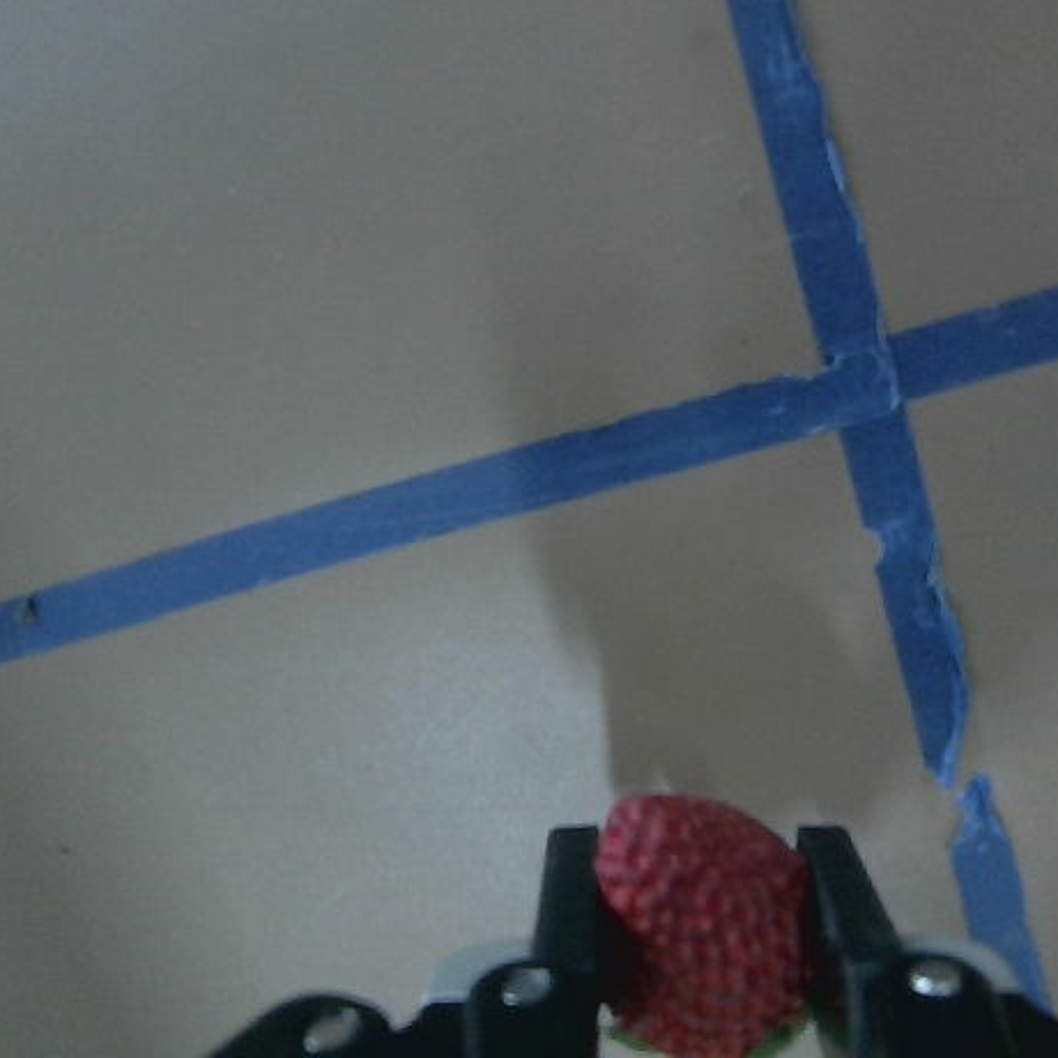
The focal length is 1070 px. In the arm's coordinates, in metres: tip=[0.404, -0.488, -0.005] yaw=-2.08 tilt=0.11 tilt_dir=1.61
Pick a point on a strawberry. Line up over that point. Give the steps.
Strawberry: pixel (702, 886)
Spot straight below the gripper: (698, 893)
Offset right in the image ≈ 0.001 m
Offset up in the image ≈ 0.014 m
Image right, in the arm's axes = (cos(yaw), sin(yaw)) = (cos(-2.08), sin(-2.08)) = (-0.487, -0.873)
Image up, in the arm's axes = (-sin(yaw), cos(yaw)) = (0.873, -0.487)
Move = offset right * image right + offset up * image up = 0.001 * (-0.487, -0.873) + 0.014 * (0.873, -0.487) = (0.012, -0.008) m
Goal = tip + move = (0.404, -0.488) + (0.012, -0.008) = (0.416, -0.496) m
Length of the move = sqrt(0.012^2 + (-0.008)^2) = 0.014 m
Lined up before the move (within 0.02 m)? 0.014 < 0.02, so yes
